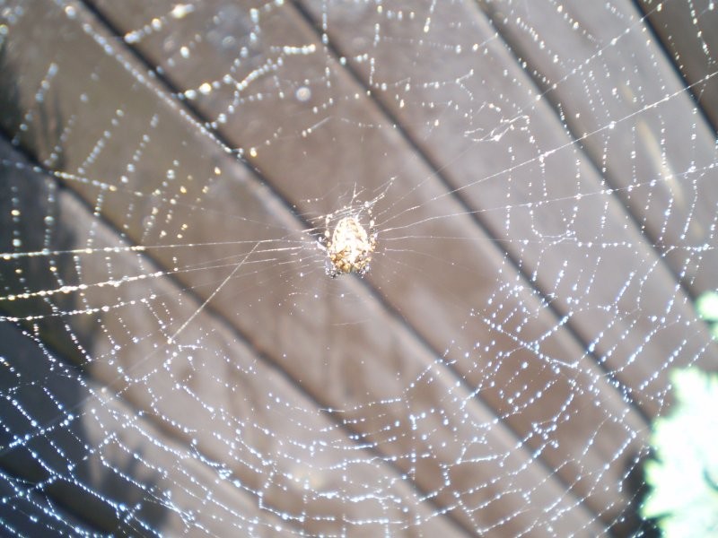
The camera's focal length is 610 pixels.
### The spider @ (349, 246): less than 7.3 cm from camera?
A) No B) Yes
A) No

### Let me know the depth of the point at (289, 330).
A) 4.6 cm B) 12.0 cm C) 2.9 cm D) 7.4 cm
B) 12.0 cm

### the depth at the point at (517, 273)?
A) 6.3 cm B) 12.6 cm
B) 12.6 cm

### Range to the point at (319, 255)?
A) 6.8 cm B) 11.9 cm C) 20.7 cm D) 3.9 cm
B) 11.9 cm

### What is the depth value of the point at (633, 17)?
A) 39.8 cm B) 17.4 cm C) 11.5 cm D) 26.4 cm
C) 11.5 cm

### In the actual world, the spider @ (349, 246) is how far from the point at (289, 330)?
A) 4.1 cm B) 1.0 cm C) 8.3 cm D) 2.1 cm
D) 2.1 cm

